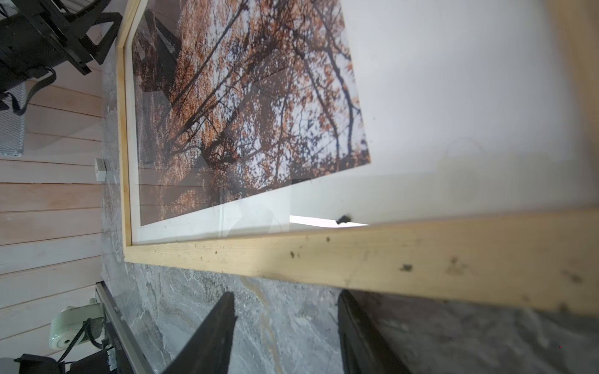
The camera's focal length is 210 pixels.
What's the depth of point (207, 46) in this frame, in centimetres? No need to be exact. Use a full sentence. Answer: The distance from the camera to point (207, 46) comes out to 16 centimetres.
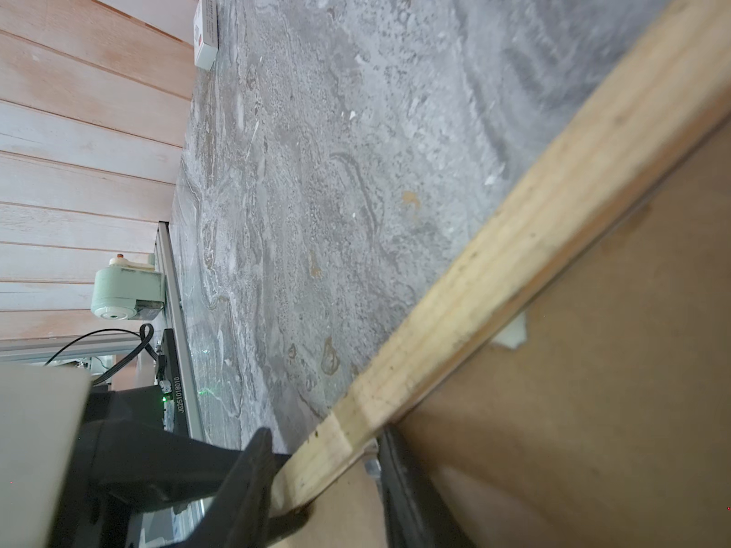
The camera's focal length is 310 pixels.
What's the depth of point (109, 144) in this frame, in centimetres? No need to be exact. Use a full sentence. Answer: The distance from the camera to point (109, 144) comes out to 40 centimetres.
